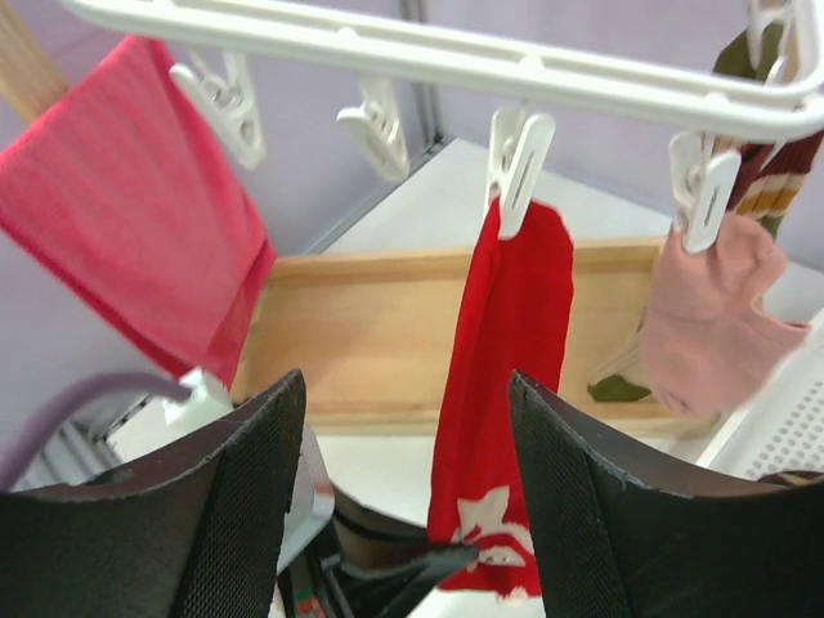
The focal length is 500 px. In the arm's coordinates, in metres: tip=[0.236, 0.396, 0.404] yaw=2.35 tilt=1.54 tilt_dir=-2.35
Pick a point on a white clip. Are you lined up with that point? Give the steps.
White clip: pixel (374, 125)
Going straight down, the gripper lands at: (457, 534)
Gap right in the image ≈ -0.010 m
Gap up in the image ≈ 0.112 m
Image right, in the arm's axes = (cos(yaw), sin(yaw)) = (cos(2.35), sin(2.35)) = (-0.703, 0.711)
Image up, in the arm's axes = (-sin(yaw), cos(yaw)) = (-0.711, -0.703)
Move = gap right * image right + gap up * image up = -0.010 * (-0.703, 0.711) + 0.112 * (-0.711, -0.703) = (-0.073, -0.086) m
Goal = tip + move = (0.236, 0.396) + (-0.073, -0.086) = (0.163, 0.310) m
Distance to move = sqrt((-0.073)^2 + (-0.086)^2) = 0.113 m
Lined up (within 0.02 m)? 0.113 >= 0.02, so no
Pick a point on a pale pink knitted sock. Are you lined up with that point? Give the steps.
Pale pink knitted sock: pixel (711, 346)
Going straight down, the gripper lands at: (457, 534)
Gap right in the image ≈ 0.159 m
Gap up in the image ≈ 0.091 m
Image right, in the arm's axes = (cos(yaw), sin(yaw)) = (cos(2.35), sin(2.35)) = (-0.703, 0.711)
Image up, in the arm's axes = (-sin(yaw), cos(yaw)) = (-0.711, -0.703)
Move = gap right * image right + gap up * image up = 0.159 * (-0.703, 0.711) + 0.091 * (-0.711, -0.703) = (-0.176, 0.049) m
Goal = tip + move = (0.236, 0.396) + (-0.176, 0.049) = (0.060, 0.445) m
Distance to move = sqrt((-0.176)^2 + 0.049^2) = 0.183 m
Lined up (within 0.02 m)? 0.183 >= 0.02, so no
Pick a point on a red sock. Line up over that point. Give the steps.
Red sock: pixel (513, 318)
Going straight down, the gripper lands at: (457, 534)
Gap right in the image ≈ 0.040 m
Gap up in the image ≈ 0.069 m
Image right, in the arm's axes = (cos(yaw), sin(yaw)) = (cos(2.35), sin(2.35)) = (-0.703, 0.711)
Image up, in the arm's axes = (-sin(yaw), cos(yaw)) = (-0.711, -0.703)
Move = gap right * image right + gap up * image up = 0.040 * (-0.703, 0.711) + 0.069 * (-0.711, -0.703) = (-0.077, -0.020) m
Goal = tip + move = (0.236, 0.396) + (-0.077, -0.020) = (0.159, 0.376) m
Distance to move = sqrt((-0.077)^2 + (-0.020)^2) = 0.080 m
Lined up to begin with (within 0.02 m)? 0.080 >= 0.02, so no
